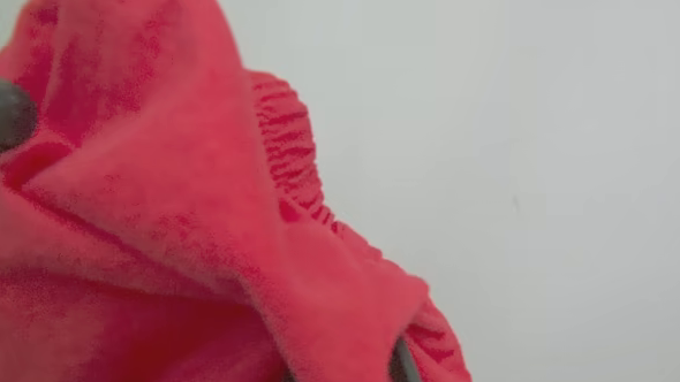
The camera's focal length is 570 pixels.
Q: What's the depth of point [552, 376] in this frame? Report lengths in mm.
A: around 518 mm
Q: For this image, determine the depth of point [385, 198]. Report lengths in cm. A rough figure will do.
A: around 58 cm
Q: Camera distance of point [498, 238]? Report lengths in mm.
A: around 523 mm
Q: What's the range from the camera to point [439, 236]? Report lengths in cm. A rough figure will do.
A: around 56 cm
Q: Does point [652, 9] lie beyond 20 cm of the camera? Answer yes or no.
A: yes
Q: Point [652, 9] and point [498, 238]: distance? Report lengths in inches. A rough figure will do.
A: around 9 in
